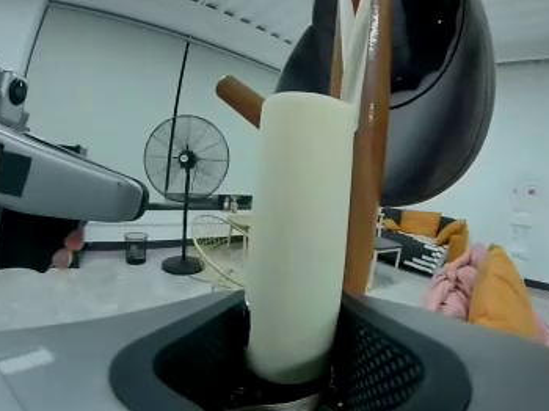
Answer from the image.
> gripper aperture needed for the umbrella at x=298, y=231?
1.5 inches
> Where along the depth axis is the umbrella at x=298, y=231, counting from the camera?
3.2 inches
